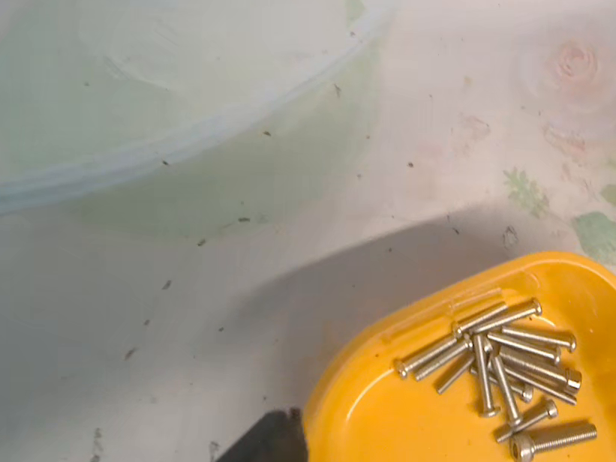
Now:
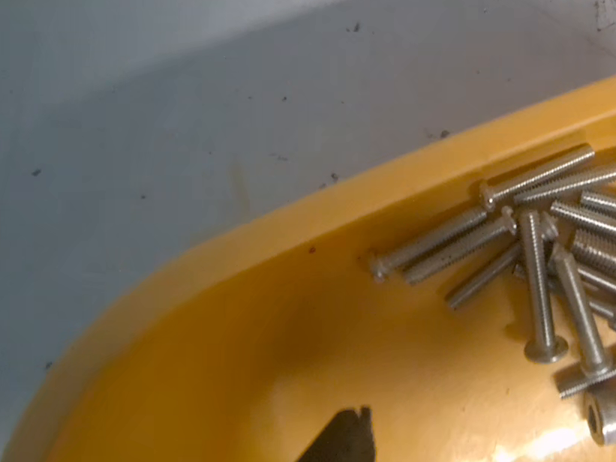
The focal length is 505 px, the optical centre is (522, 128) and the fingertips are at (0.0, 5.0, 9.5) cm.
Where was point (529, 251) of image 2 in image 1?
[478, 358]
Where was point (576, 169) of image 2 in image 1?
[499, 314]
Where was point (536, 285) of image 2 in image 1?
[482, 376]
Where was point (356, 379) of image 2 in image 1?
[387, 435]
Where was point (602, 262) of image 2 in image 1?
[515, 364]
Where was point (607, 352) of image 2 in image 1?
[520, 414]
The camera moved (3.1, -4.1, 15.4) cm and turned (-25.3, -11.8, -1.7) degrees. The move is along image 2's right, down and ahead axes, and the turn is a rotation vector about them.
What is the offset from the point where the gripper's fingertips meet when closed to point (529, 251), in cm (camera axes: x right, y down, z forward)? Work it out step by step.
Match in image 1: (478, 358)
Lens distortion: small, but non-square pixels can throw off triangulation
Depth by eye ~ 13.6 cm
Right of the camera ~ 0.2 cm
Down from the camera ~ 3.1 cm
From the fingertips = (right, down, depth) - fingertips = (0.2, 3.1, 13.6) - (0.0, 5.0, 9.5) = (0.2, -1.9, 4.1) cm
Is that point where the fingertips would close? no
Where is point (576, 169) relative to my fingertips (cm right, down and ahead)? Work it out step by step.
Match in image 1: (499, 314)
Lens distortion: small, but non-square pixels can throw off triangulation
Depth by eye ~ 13.9 cm
Right of the camera = (x - centre x) * depth / focal length = (576 - 522) * 13.9 / 505 = 1.5 cm
Down from the camera = (y - centre y) * depth / focal length = (169 - 128) * 13.9 / 505 = 1.1 cm
From the fingertips = (right, down, depth) - fingertips = (1.5, 1.1, 13.9) - (0.0, 5.0, 9.5) = (1.5, -3.9, 4.4) cm
Is that point where the fingertips would close? no
